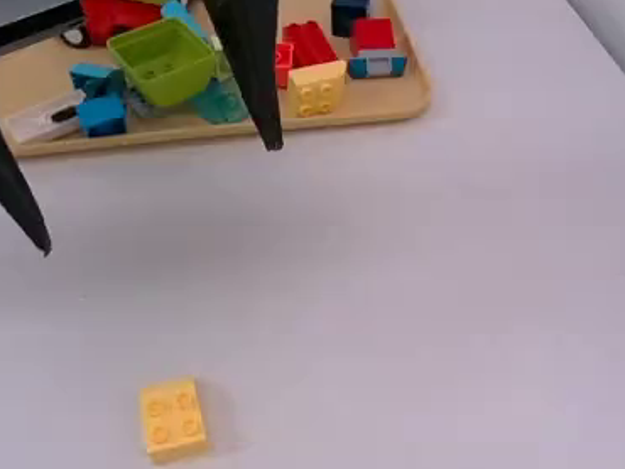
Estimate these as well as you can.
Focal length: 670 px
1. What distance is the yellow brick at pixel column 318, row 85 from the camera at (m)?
0.523 metres
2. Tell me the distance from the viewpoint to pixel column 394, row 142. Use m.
0.528 metres
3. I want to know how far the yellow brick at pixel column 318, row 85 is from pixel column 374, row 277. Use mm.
169 millimetres
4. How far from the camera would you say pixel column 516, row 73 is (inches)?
23.4 inches
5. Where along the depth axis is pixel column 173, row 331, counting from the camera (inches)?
16.1 inches
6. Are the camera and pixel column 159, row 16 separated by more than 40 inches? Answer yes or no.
no
